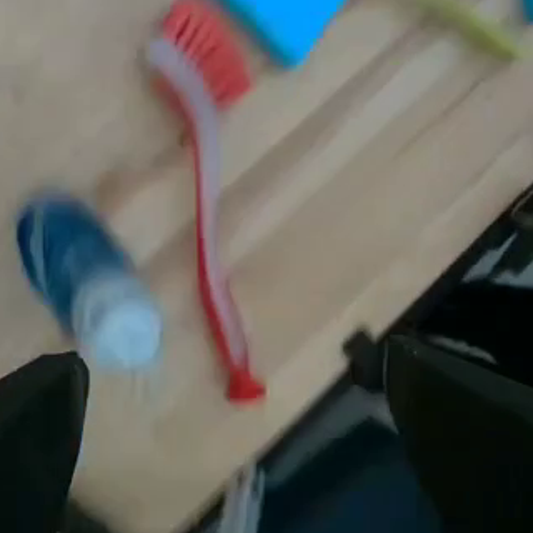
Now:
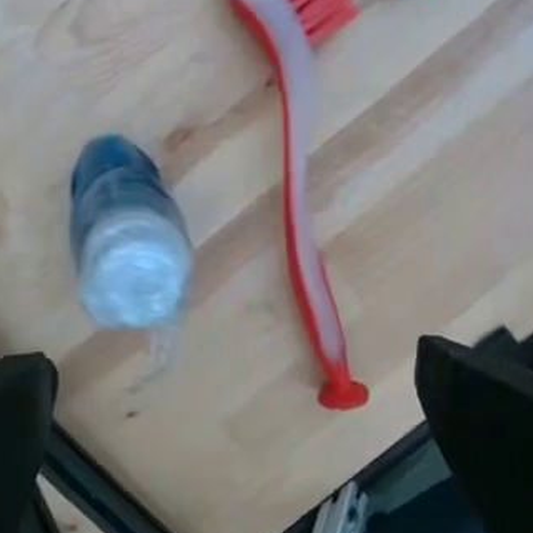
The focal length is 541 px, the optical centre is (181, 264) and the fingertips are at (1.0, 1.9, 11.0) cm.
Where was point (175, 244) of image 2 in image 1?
[148, 302]
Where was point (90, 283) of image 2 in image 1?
[93, 336]
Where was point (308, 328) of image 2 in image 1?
[218, 341]
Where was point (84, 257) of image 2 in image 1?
[76, 315]
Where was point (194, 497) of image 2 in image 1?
[125, 493]
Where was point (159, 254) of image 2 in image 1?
[140, 311]
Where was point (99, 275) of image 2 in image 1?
[101, 334]
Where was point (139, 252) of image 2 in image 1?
[128, 314]
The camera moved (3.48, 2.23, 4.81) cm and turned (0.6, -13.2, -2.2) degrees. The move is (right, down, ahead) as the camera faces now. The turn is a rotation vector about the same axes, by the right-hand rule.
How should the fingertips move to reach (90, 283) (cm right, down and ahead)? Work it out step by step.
Same point in image 1: (93, 336)
Lens distortion: small
Corrected for the turn = (93, 336) rotated by (-0.6, 13.2, 2.2) degrees = (216, 340)
Shift in x = 216 - 90 = 126 px
Pixels from centre = 216 - 181 = 35 px
Depth = (focal length * move right - pixels from centre * move ahead) / shift = (541 * 3.48 - 35 * 4.81) / 126 = (1882.68 - 168.35) / 126 = 1714.33 / 126 = 13.6 cm
Right of the camera = (x - centre x) * depth / focal length = (90 - 181) * 13.6 / 541 = -2.3 cm
Down from the camera = (y - centre y) * depth / focal length = (283 - 264) * 13.6 / 541 = 0.5 cm
From the fingertips = (right, down, depth) - fingertips = (-2.3, 0.5, 13.6) - (1.0, 1.9, 11.0) = (-3.3, -1.4, 2.6) cm
Would closing now pinch that exact spot? no
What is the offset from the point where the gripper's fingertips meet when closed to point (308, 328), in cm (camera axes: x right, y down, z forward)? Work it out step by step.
Same point in image 1: (218, 341)
Lens distortion: small
Corrected for the turn = (218, 341) rotated by (-0.6, 13.2, 2.2) degrees = (344, 354)
Shift in x = 344 - 308 = 36 px
Pixels from centre = 344 - 181 = 163 px
Depth = (focal length * move right - pixels from centre * move ahead) / shift = (541 * 3.48 - 163 * 4.81) / 36 = (1882.68 - 784.03) / 36 = 1098.65 / 36 = 30.5 cm
Right of the camera = (x - centre x) * depth / focal length = (308 - 181) * 30.5 / 541 = 7.2 cm
Down from the camera = (y - centre y) * depth / focal length = (328 - 264) * 30.5 / 541 = 3.6 cm
From the fingertips = (right, down, depth) - fingertips = (7.2, 3.6, 30.5) - (1.0, 1.9, 11.0) = (6.2, 1.7, 19.5) cm
Would closing now pinch that exact spot? no
